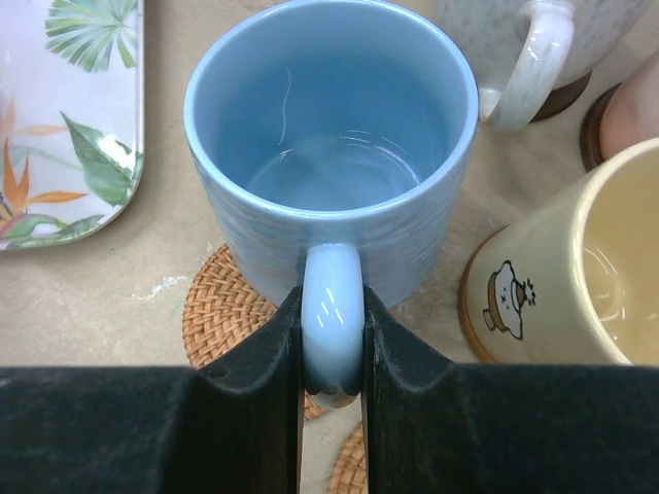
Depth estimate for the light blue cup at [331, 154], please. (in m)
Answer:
0.189 metres, roughly.
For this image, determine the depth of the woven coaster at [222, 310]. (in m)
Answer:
About 0.205 metres from the camera.
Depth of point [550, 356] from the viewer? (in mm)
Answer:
The depth is 137 millimetres.
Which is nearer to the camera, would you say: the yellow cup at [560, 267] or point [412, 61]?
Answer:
The yellow cup at [560, 267] is in front.
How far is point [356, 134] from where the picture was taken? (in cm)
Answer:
Its depth is about 18.7 centimetres.
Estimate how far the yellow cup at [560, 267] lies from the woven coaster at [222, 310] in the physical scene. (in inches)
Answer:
Estimated: 6.0 inches.
